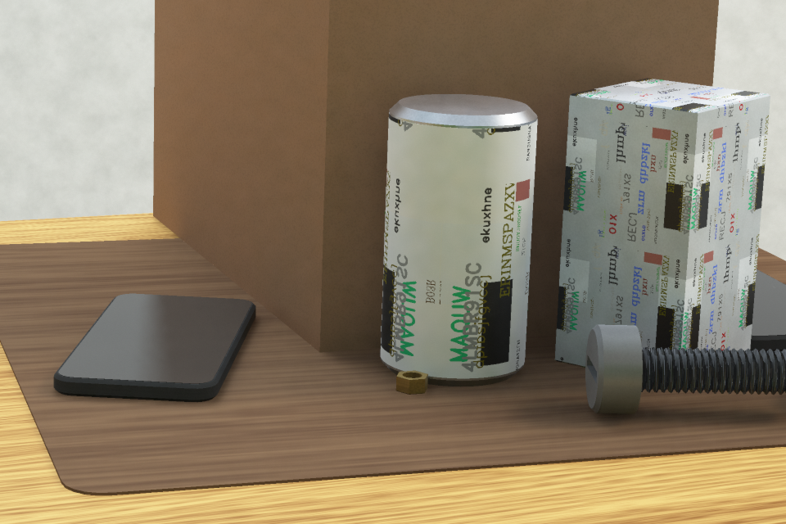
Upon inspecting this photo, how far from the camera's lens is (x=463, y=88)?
0.94m

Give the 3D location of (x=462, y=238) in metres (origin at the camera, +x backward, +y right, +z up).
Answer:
(-0.880, 0.030, 0.010)

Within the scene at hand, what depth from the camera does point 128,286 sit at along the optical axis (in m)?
1.05

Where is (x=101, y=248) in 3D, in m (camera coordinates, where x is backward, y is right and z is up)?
(-1.130, -0.163, 0.008)

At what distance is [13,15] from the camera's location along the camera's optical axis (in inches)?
166.31

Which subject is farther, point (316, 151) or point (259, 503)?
point (316, 151)

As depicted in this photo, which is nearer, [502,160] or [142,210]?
[502,160]

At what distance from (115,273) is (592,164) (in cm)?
29.2

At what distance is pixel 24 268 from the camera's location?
1081 mm

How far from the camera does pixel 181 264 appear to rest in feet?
3.62

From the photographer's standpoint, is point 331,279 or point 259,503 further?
point 331,279

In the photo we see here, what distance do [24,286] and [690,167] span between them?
36.1 cm

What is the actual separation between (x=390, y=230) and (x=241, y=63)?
6.93 inches

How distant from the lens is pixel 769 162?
14.336 ft

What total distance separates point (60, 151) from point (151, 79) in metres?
0.25

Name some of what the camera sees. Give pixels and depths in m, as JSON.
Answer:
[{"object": "box", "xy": [661, 214], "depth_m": 0.898}, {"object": "can", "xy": [458, 237], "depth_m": 0.880}]

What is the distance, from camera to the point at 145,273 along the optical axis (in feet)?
3.54

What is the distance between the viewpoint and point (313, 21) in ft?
3.04
